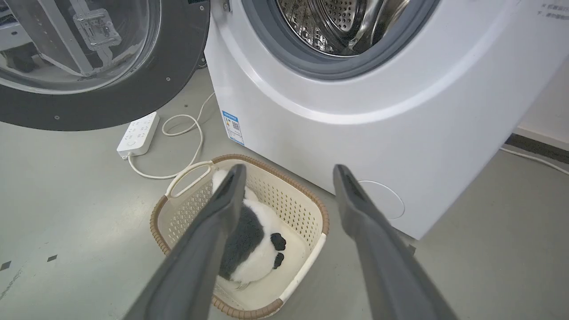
The estimated distance from the spot at pixel (438, 37) to the white power strip at (138, 135) is 35 inches.
The range from the camera to the drum at (342, 22) is 26 inches.
The spot at pixel (203, 129) and the drum at (342, 22) are 23 inches apart.
From the viewpoint of this photo, the white power strip at (138, 135) is 31 inches away.
